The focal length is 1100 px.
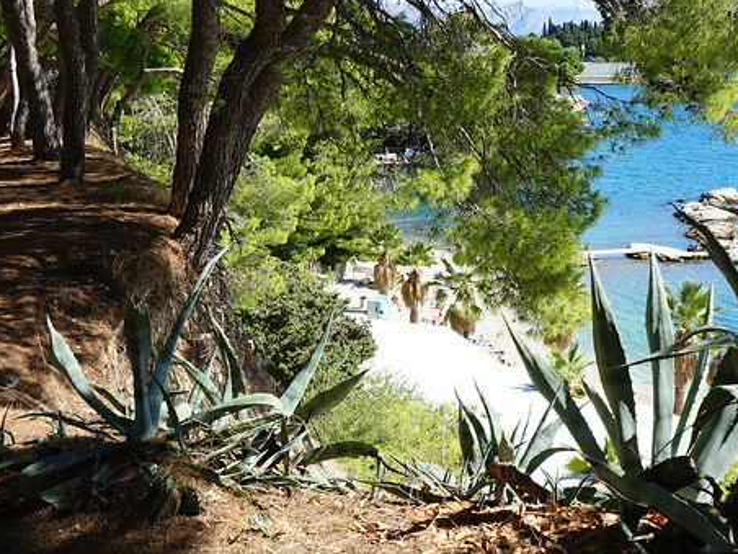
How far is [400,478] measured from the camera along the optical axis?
4.36m

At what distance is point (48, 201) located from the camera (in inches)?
479

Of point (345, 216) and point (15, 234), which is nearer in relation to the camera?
point (15, 234)

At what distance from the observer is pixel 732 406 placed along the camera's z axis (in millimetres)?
3163

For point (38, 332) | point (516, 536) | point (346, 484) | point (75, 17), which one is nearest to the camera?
point (516, 536)

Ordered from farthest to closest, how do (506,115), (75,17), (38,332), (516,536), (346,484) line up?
(75,17) → (506,115) → (38,332) → (346,484) → (516,536)

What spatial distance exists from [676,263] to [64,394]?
45148mm

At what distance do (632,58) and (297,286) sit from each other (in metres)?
12.0

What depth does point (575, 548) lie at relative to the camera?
3.11 meters

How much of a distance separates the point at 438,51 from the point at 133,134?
20588 millimetres

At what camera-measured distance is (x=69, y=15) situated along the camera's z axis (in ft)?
43.9

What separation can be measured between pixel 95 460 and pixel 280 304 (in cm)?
1477

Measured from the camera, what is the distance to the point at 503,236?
9271 millimetres

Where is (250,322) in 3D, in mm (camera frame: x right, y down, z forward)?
(-1829, 731, 17335)

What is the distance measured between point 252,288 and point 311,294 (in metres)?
6.86

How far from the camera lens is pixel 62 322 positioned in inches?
310

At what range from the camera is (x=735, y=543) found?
2545 mm

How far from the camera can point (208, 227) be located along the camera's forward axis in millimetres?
9982

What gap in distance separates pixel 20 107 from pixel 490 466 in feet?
63.1

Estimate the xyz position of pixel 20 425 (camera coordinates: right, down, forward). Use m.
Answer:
(-1.59, 0.69, 5.13)

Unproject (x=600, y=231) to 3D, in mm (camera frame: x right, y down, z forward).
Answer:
(13999, -2728, 66261)
